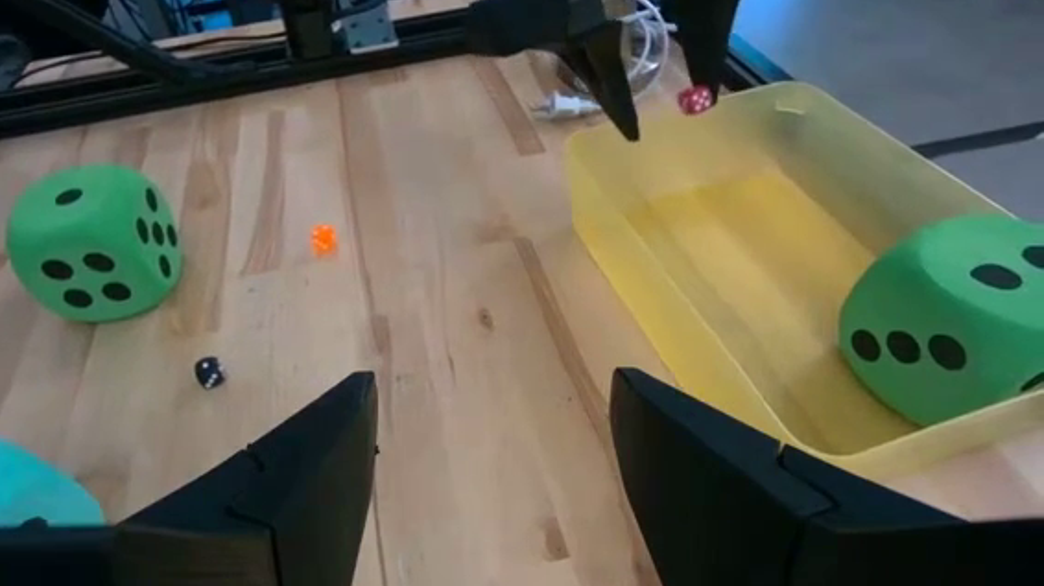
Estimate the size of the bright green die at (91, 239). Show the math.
Real span ≈ 10.0 cm
Endpoints: (76, 169), (108, 318)
Span in pixels = √((108 - 76)² + (318 - 169)²) = 152 px
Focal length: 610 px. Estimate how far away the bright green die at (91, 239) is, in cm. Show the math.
Depth = focal length · real span / span in pixels = 610 · 10.0 / 152 = 40.1 cm
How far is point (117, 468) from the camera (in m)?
0.33
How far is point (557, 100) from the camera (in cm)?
51.5
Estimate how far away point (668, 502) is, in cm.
8.5
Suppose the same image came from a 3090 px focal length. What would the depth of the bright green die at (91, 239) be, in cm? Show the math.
Depth = focal length · real span / span in pixels = 3090 · 10.0 / 152 = 203.3 cm
